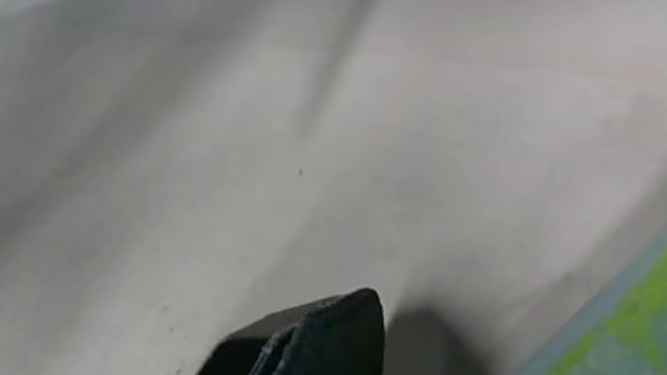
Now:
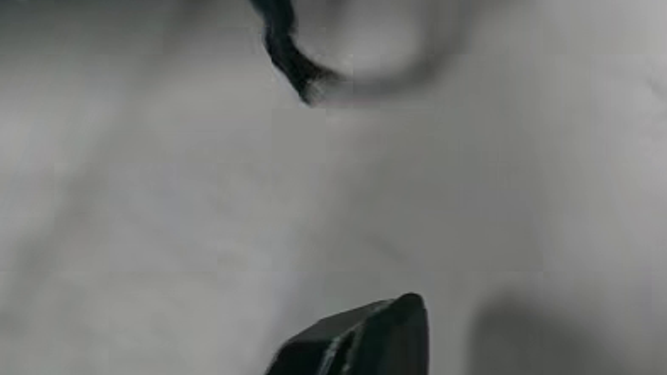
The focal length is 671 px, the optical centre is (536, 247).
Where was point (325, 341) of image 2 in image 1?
on the gripper
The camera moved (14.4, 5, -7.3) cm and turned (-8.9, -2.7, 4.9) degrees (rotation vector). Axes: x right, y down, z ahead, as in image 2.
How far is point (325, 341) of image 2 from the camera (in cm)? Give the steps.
In image 1: it moves with the camera, so can't triangulate
Depth ≈ 7.3 cm
